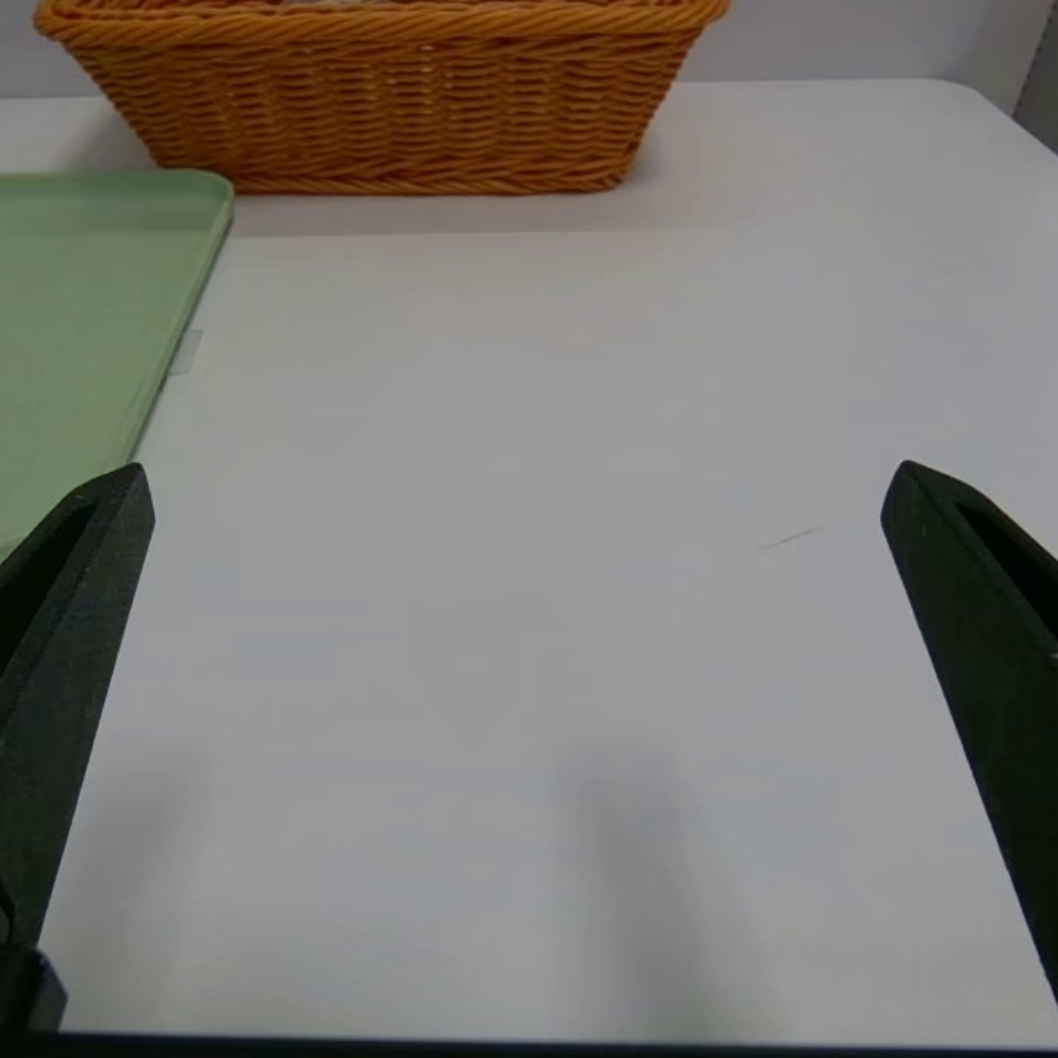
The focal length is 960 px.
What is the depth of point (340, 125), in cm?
42.9
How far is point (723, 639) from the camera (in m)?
0.246
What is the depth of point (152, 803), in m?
0.215
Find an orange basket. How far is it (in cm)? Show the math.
Pixel: (324, 97)
Opposite edges: (109, 96), (663, 96)
Size in the image = 663 − 109 = 554 px
Actual size ≈ 24.3 cm
Distance from the camera = focal length × actual size / size in the image = 960 × 24.3 / 554 = 42.1 cm
